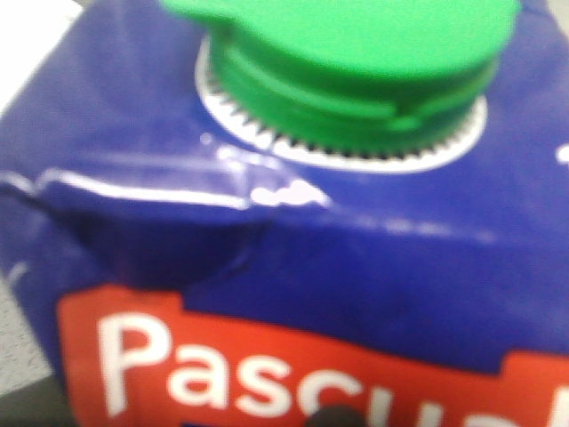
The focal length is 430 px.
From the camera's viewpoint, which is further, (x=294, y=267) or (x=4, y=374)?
(x=4, y=374)

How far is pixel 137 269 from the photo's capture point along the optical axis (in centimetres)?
7.0

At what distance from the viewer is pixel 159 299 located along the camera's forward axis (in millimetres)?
73

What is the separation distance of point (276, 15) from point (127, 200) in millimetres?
35

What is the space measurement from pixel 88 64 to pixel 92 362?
0.172 feet

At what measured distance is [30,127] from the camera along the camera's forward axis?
69 millimetres

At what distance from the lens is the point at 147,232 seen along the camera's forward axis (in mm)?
65

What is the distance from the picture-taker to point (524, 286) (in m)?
0.061

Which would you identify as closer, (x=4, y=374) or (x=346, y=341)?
(x=346, y=341)

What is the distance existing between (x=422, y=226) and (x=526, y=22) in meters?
0.060

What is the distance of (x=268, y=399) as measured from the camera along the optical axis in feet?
0.258

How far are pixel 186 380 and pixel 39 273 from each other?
3.1cm

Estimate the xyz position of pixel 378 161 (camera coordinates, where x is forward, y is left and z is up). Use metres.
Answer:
(0.068, -0.014, 0.005)

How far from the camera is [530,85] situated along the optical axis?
3.08 inches

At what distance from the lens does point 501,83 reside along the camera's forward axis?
79 mm

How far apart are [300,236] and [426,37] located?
3.4 centimetres

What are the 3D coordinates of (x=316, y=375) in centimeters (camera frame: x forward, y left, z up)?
(7.5, -0.5, -3.1)

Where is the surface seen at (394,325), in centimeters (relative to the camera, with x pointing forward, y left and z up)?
(6.8, -1.7, -2.0)

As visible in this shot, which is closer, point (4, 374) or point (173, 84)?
point (173, 84)

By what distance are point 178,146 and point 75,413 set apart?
0.058 m

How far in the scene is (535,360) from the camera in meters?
0.066
